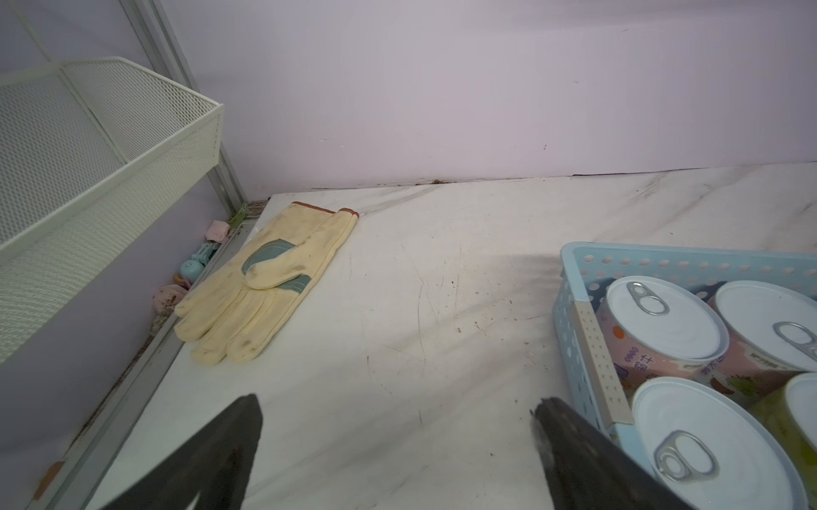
Which one, up or down in the camera frame, makes the tool point straight at the can at column 719, row 459?

Down.

The can at column 719, row 459 — how far ahead of the fingertips along the approach axis? Use centimeters.

3.0 cm.

Is the light blue basket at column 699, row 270 leftward or rightward of the gripper?

Right.

